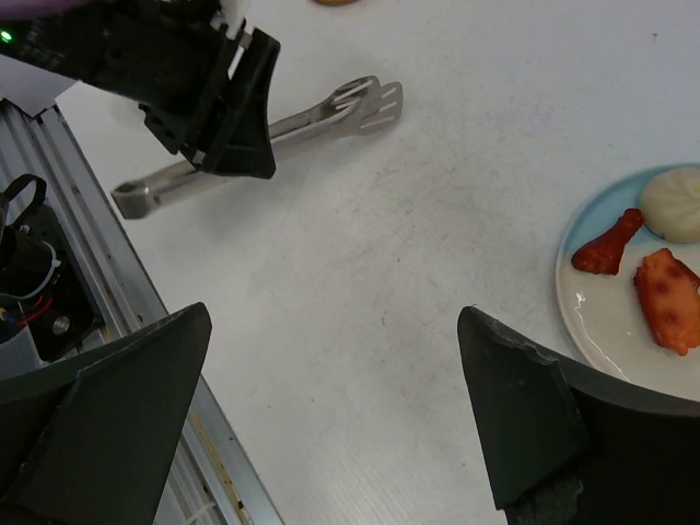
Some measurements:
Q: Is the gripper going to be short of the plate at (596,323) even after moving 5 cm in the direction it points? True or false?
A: True.
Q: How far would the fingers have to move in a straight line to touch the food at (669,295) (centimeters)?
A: About 26.6 cm.
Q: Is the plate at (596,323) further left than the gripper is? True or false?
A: False.
